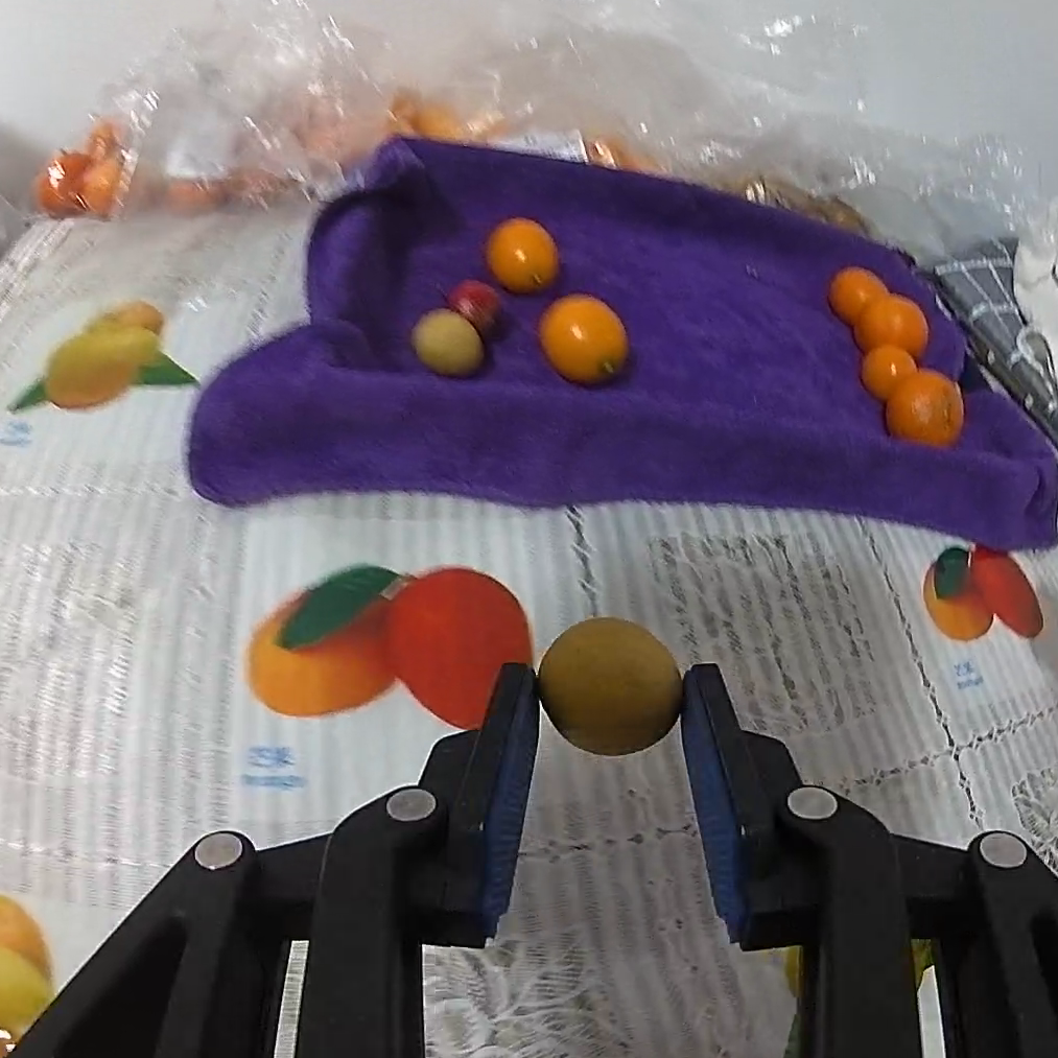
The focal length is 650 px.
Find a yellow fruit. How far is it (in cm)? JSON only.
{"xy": [609, 682], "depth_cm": 11.0}
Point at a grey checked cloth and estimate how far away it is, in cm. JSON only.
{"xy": [974, 286], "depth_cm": 39.7}
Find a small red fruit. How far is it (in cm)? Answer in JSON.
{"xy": [475, 301], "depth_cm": 23.7}
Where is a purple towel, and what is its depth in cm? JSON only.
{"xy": [697, 258], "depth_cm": 35.0}
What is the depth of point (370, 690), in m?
0.16
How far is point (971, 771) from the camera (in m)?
0.20
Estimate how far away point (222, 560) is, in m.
0.17
